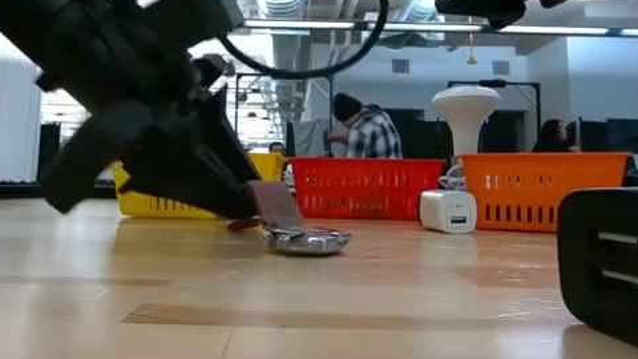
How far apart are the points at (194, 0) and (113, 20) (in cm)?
4.8
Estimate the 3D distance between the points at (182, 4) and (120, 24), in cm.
3.9
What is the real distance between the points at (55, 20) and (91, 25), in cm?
1.9
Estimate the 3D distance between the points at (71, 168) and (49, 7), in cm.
10.1
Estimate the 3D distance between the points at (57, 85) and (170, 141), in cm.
8.7
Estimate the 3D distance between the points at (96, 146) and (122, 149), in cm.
1.1
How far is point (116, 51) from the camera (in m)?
0.231
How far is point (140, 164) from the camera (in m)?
0.228
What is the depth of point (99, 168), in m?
0.181
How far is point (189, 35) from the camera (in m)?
0.228
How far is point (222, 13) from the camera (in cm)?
22.7
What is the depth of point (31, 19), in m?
0.230
